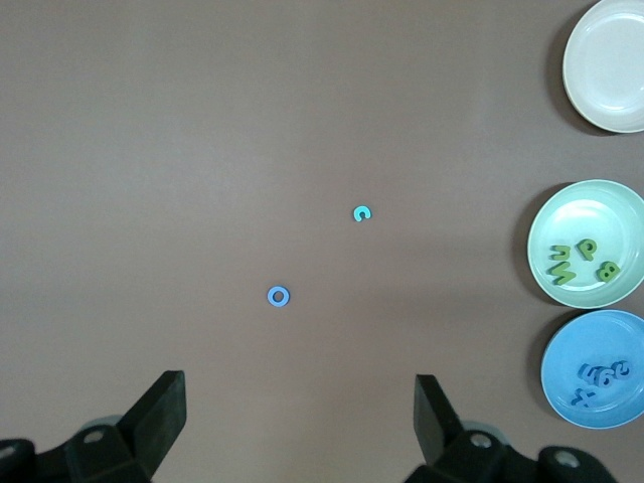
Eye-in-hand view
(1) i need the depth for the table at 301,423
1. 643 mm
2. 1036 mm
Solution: 1
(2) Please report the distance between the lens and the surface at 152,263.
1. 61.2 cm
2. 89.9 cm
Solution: 1
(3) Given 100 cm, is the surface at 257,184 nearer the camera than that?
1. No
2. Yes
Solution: 2
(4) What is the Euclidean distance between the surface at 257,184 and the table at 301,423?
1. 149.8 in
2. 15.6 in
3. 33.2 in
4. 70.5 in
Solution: 2
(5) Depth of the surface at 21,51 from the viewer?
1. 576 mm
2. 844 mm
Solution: 1
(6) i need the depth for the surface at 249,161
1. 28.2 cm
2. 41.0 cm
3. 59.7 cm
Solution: 3
